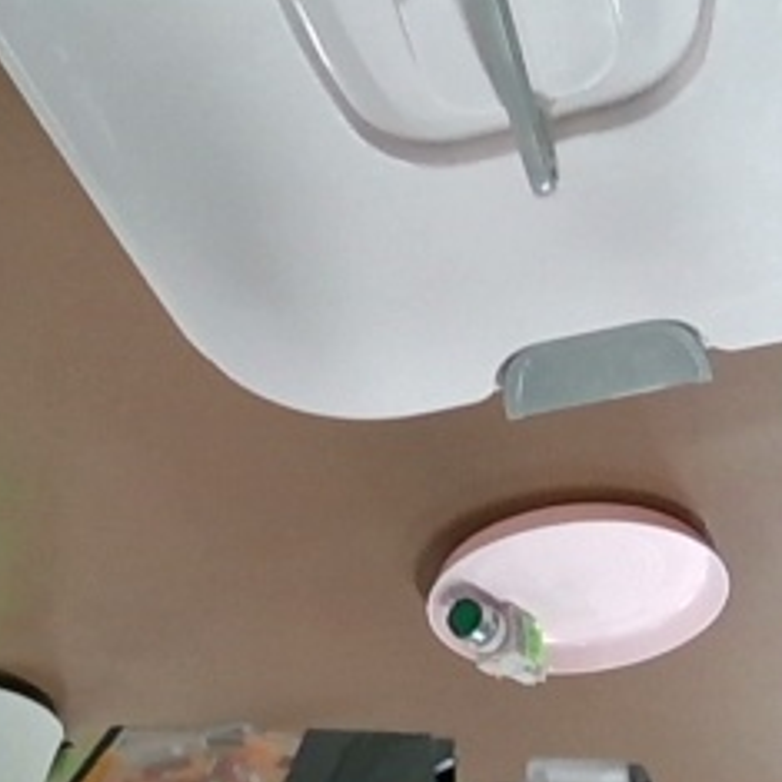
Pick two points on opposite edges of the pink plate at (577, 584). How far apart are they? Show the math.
Physical size ≈ 18.2 cm
Edge pixels: (426, 598), (728, 578)
Size in pixels = √((728 - 426)² + (598 - 578)²) = 303 px
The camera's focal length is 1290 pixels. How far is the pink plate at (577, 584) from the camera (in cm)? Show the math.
Distance from the camera = focal length · physical size / size in pixels = 1290 · 18.2 / 303 = 77.5 cm
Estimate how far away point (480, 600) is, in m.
0.788
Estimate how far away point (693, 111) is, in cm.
32.2
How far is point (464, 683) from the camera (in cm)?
90.4
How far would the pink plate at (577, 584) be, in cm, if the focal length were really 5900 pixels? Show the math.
Distance from the camera = focal length · physical size / size in pixels = 5900 · 18.2 / 303 = 354.4 cm
